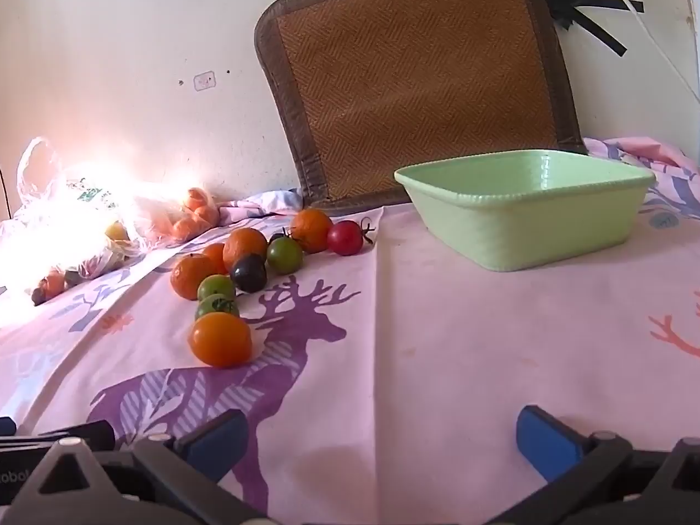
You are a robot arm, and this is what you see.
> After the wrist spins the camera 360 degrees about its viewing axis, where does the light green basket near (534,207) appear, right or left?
right
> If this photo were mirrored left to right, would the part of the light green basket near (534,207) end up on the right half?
no
